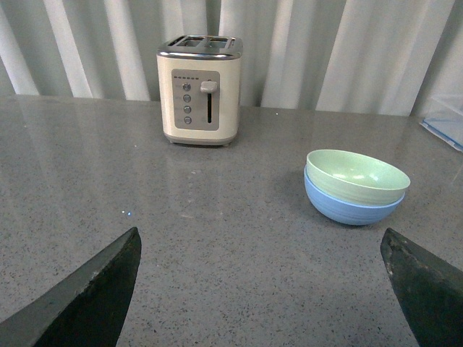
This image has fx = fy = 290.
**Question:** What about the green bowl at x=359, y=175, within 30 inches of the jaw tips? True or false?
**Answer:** true

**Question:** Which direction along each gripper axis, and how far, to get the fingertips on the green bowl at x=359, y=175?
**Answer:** right 7.4 inches, down 5.9 inches, forward 12.2 inches

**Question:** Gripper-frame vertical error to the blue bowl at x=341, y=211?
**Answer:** down 5.9 inches

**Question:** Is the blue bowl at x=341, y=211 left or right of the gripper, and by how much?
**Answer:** right 5.1 inches

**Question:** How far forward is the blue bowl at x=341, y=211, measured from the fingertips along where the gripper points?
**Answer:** 8.5 inches

